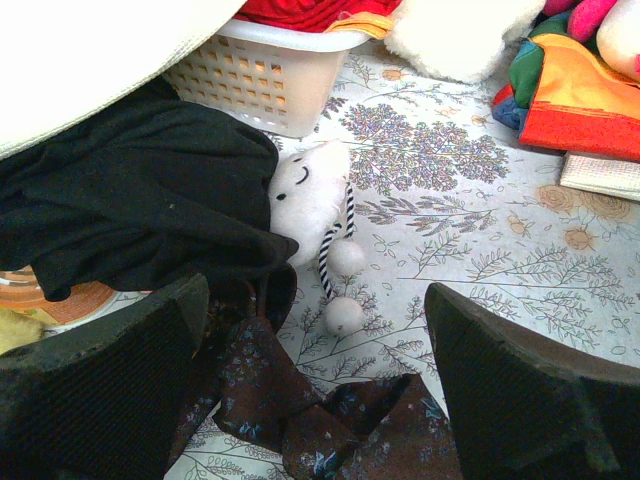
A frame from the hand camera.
Prompt: Would a 9 inches advance of the TCP along its approach vector fall short of the white basket at column 260, row 75? Return a boolean.
Response: false

Prompt: Would you say the small white plush at column 314, row 195 is less than 6 inches from the gripper's fingertips? Return a boolean.
Response: true

Prompt: Is the white basket at column 260, row 75 to your left, gripper-wise? Return a boolean.
Response: true

